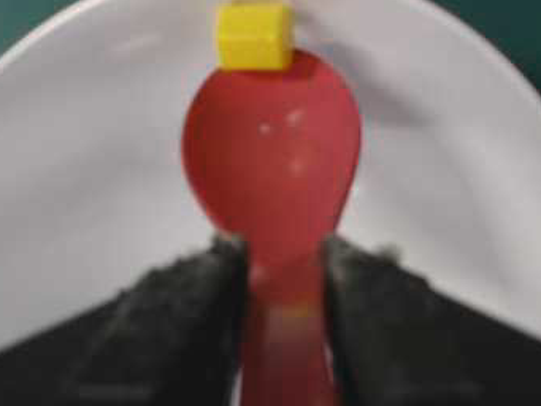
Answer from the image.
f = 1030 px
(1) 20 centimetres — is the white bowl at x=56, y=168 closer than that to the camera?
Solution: No.
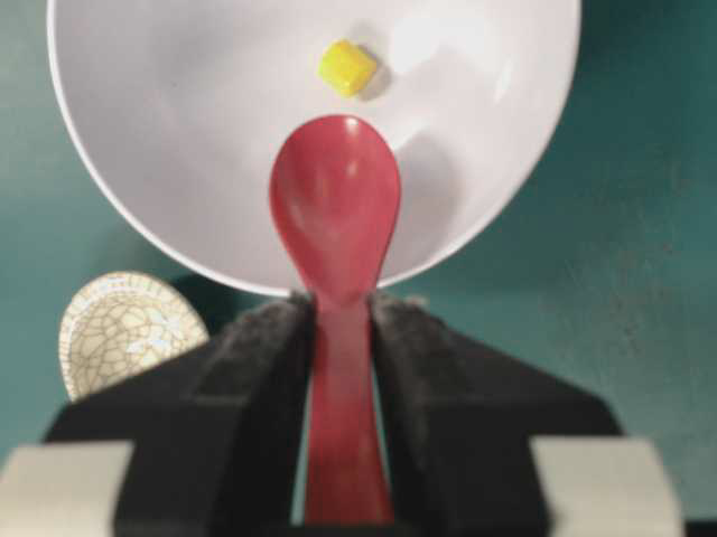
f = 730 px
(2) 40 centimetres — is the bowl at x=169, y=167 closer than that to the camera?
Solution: Yes.
